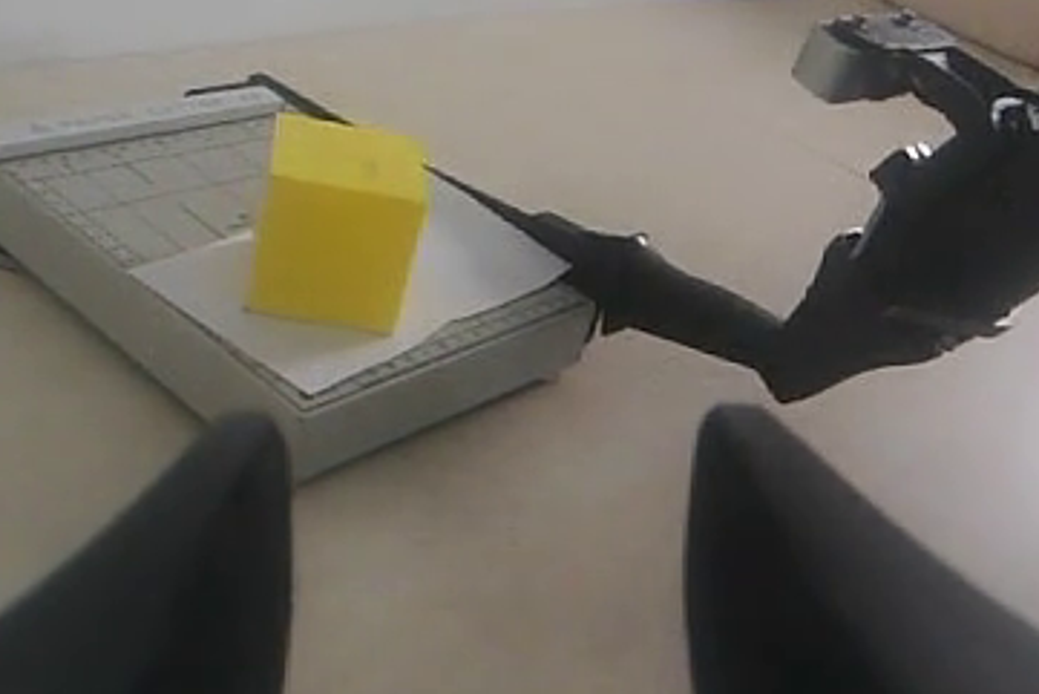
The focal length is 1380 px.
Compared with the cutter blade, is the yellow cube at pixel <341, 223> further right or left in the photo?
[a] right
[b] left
b
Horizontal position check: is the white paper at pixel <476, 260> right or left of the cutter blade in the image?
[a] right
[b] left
b
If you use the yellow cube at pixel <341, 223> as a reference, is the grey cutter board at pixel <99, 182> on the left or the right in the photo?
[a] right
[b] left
b
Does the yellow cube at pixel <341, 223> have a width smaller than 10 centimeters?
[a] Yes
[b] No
a
